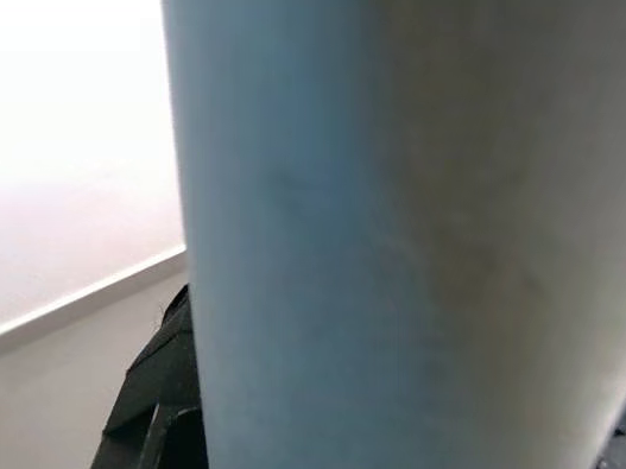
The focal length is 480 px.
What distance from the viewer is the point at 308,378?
0.055 meters

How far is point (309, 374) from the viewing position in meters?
0.055

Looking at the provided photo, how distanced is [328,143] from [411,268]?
0.015m

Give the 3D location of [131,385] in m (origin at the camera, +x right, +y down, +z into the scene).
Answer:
(-0.026, 0.021, 0.068)

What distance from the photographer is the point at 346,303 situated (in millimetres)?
50

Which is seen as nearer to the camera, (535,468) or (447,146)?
(447,146)

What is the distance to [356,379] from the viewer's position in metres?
0.054

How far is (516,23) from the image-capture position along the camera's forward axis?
0.040 metres

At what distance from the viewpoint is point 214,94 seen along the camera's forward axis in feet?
0.155

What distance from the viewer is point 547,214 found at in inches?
1.78

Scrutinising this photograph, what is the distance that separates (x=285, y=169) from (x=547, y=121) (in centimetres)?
2.4

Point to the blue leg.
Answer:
[389,229]

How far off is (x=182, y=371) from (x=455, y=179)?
0.045m

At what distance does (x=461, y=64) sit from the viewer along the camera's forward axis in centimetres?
4.0

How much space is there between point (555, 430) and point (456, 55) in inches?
1.84

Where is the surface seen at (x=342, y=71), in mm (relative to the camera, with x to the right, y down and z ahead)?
(3, -14, 41)

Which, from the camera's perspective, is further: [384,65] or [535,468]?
[535,468]
